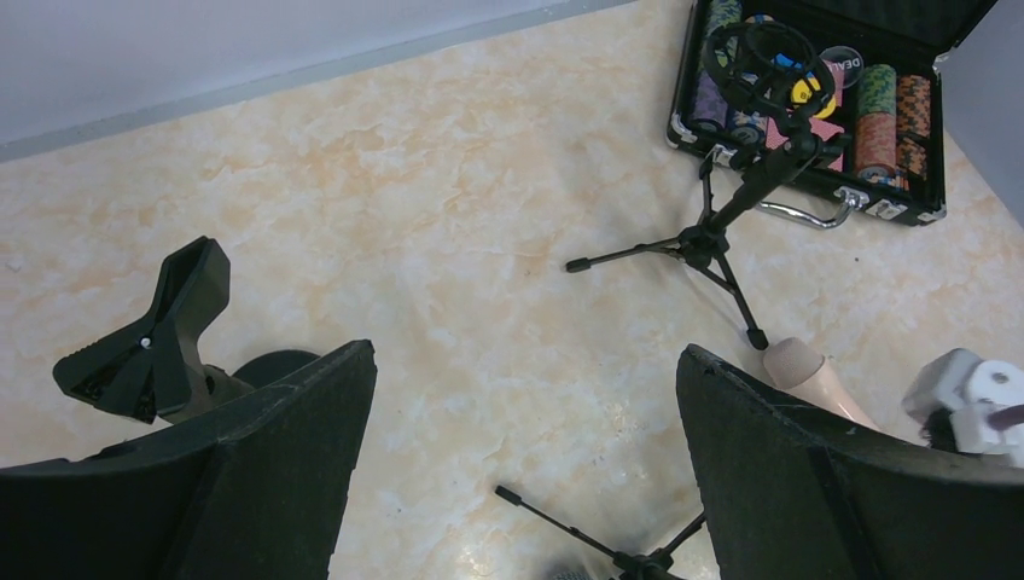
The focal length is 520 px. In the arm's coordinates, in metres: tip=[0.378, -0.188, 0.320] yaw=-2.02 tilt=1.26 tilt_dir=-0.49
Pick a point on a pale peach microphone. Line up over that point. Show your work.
Pale peach microphone: pixel (804, 377)
Going straight down, the gripper lands at: (471, 451)
Error right in the image ≈ 0.280 m
Error up in the image ≈ 0.059 m
Image right, in the arm's axes = (cos(yaw), sin(yaw)) = (cos(-2.02), sin(-2.02)) = (-0.434, -0.901)
Image up, in the arm's axes = (-sin(yaw), cos(yaw)) = (0.901, -0.434)
Move = error right × image right + error up × image up = 0.280 × (-0.434, -0.901) + 0.059 × (0.901, -0.434) = (-0.068, -0.278) m
New position = tip + move = (0.378, -0.188) + (-0.068, -0.278) = (0.310, -0.466) m
Distance to move = √((-0.068)² + (-0.278)²) = 0.286 m
Lined up before the move (within 0.02 m)? 0.286 ≥ 0.02, so no
